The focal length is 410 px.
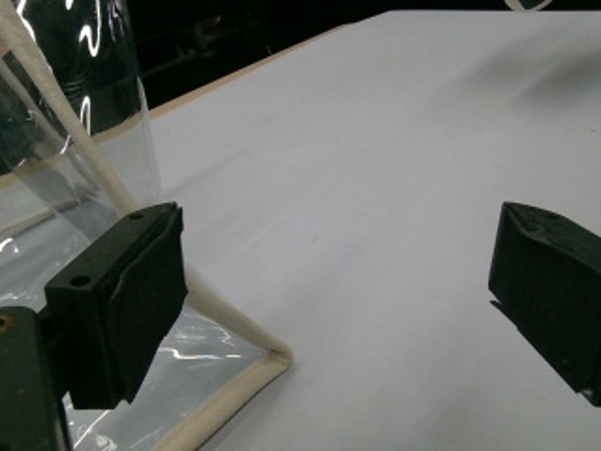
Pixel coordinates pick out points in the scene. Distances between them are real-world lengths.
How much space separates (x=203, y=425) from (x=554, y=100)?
1.108 feet

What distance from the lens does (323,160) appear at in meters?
0.31

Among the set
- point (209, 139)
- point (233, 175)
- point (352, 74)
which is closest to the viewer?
point (233, 175)

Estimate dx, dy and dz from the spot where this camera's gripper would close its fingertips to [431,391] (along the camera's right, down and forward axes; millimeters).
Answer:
(37, 61, 43)

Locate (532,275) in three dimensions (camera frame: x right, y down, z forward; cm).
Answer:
(4.7, 1.0, 8.2)

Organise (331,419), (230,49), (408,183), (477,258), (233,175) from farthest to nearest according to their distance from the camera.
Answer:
(230,49) → (233,175) → (408,183) → (477,258) → (331,419)

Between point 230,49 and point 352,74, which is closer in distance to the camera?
point 352,74

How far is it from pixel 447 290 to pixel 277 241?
10.1 centimetres

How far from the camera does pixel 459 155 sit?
28.0 centimetres

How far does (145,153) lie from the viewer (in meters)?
0.38

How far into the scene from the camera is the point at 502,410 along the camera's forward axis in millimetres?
143

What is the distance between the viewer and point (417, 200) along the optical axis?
0.25 meters

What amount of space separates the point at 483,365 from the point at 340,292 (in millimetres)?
72

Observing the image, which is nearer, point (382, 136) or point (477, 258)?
point (477, 258)

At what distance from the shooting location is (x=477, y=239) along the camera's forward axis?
0.698 ft

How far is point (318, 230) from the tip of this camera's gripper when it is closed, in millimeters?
133

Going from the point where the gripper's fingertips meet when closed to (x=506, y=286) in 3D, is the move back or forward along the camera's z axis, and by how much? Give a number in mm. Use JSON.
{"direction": "back", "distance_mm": 21}

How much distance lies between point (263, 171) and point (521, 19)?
41.6cm

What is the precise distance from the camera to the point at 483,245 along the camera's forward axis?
0.21m

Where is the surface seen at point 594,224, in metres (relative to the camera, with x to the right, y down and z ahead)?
(0.152, -0.001, 0.205)

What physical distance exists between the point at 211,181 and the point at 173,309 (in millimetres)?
228

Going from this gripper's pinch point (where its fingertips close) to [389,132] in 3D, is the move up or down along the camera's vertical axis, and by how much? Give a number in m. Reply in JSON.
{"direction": "up", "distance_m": 0.076}

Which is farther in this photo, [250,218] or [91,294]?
[250,218]

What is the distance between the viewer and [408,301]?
0.19 m

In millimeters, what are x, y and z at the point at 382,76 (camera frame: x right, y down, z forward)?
(86, -157, 425)

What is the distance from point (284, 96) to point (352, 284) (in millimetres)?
280

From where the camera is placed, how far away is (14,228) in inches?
11.99
